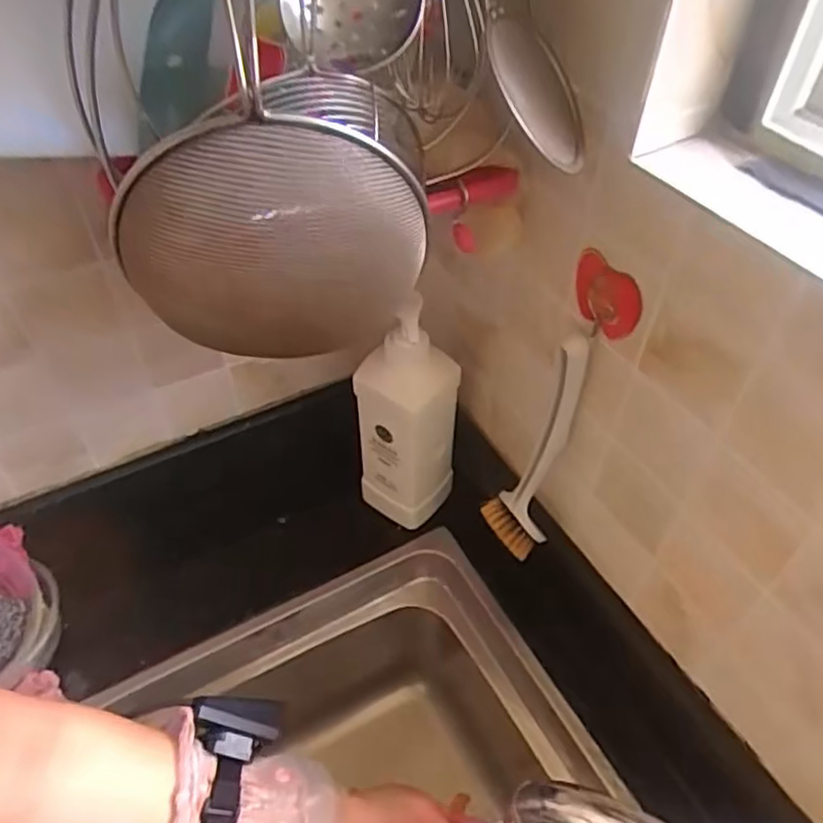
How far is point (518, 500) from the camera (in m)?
0.532
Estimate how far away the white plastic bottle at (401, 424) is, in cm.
68.5
